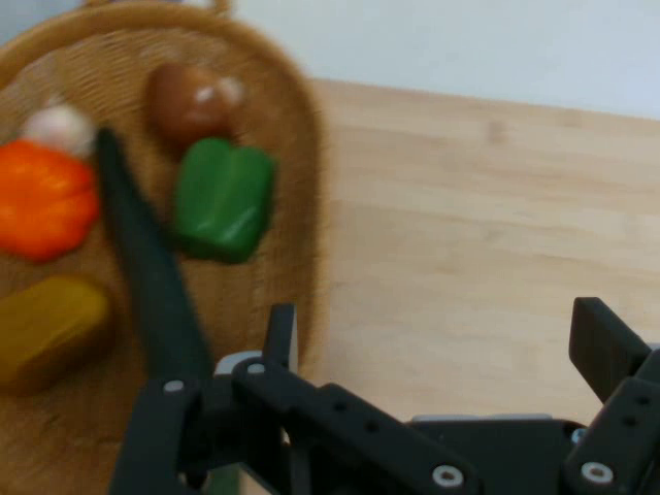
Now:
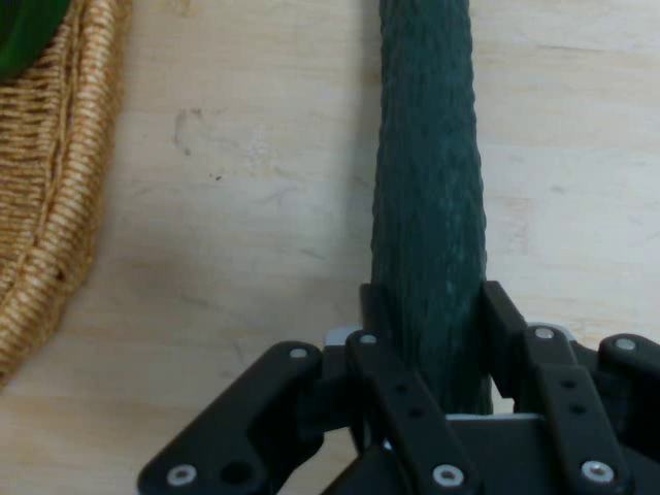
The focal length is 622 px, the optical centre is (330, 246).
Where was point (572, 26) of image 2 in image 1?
[556, 244]
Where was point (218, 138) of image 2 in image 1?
[352, 301]
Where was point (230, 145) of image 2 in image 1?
[359, 305]
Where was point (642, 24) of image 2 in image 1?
[597, 244]
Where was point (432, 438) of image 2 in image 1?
on the gripper
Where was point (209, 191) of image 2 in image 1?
[348, 332]
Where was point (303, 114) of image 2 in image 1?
[401, 288]
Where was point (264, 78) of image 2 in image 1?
[378, 266]
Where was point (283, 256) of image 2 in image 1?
[391, 373]
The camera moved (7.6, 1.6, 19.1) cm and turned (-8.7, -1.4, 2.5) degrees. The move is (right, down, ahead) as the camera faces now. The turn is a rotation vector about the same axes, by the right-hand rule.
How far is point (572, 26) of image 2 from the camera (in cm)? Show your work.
In image 1: (556, 244)
Lens distortion: small
Without the rotation = (556, 244) rotated by (8.7, 1.4, -2.5) degrees = (574, 138)
Shift in y = 138 - 26 = 112 px
Pixels from centre = 138 - 246 = -108 px
Depth = (focal length × move down - pixels from centre × move ahead) / shift = (622 × 1.6 - (-108) × 19.1) / 112 = (995.2 - (-2062.8)) / 112 = 3058 / 112 = 27.3 cm
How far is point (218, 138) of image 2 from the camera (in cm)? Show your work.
In image 1: (352, 301)
Lens distortion: small
Without the rotation = (352, 301) rotated by (8.7, 1.4, -2.5) degrees = (368, 205)
Shift in x = 368 - 218 = 150 px
Pixels from centre = 368 - 330 = 38 px
Depth = (focal length × move right - pixels from centre × move ahead) / shift = (622 × 7.6 - 38 × 19.1) / 150 = (4727.2 - 725.8) / 150 = 4001.4 / 150 = 26.7 cm
